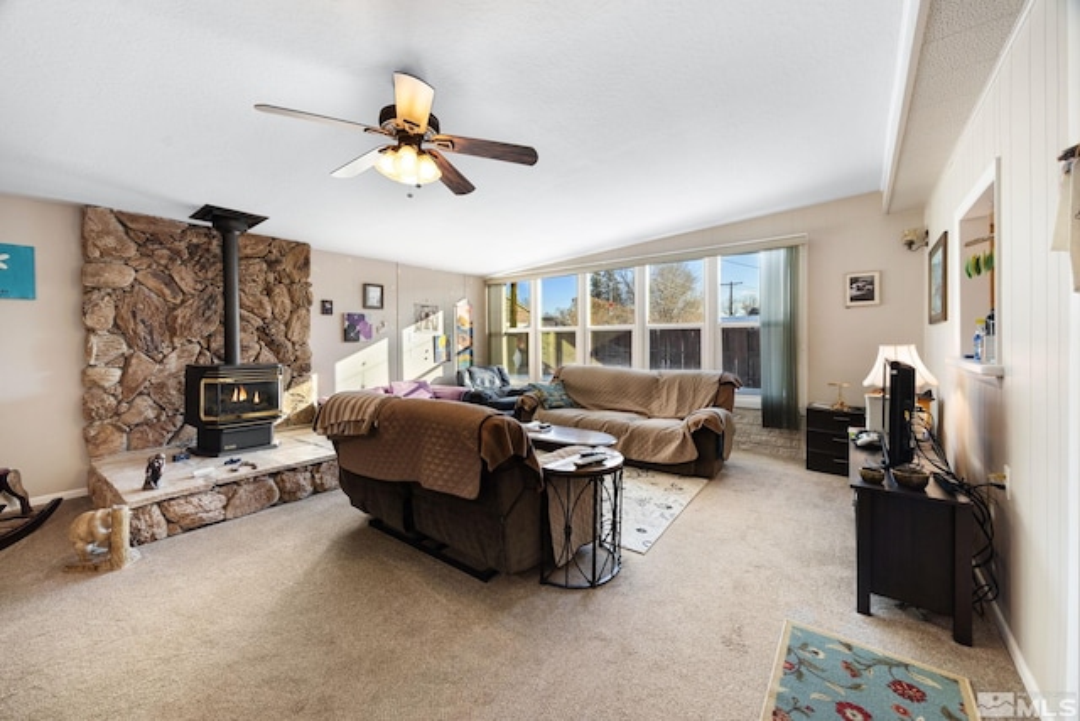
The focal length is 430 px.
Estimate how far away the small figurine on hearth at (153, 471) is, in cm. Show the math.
Edge pixels: (158, 452), (151, 490)
Physical span ≈ 26.2 cm
Span in the image = sqrt((158 - 151)^2 + (490 - 452)^2) = 39 px
Distance from the camera = focal length * physical span / span in the image = 430 * 26.2 / 39 = 288.9 cm
